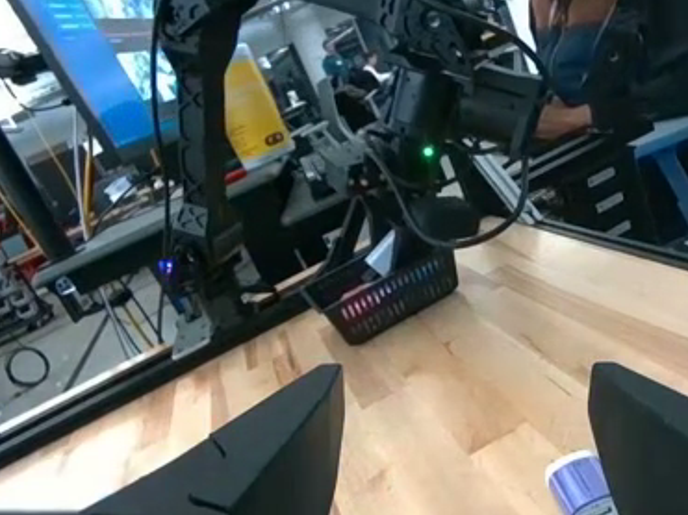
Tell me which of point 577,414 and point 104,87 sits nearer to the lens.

point 577,414

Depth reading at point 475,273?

63.2 centimetres

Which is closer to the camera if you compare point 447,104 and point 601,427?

point 601,427

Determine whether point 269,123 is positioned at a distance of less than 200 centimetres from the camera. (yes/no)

yes

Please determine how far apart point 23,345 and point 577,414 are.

462.9 centimetres

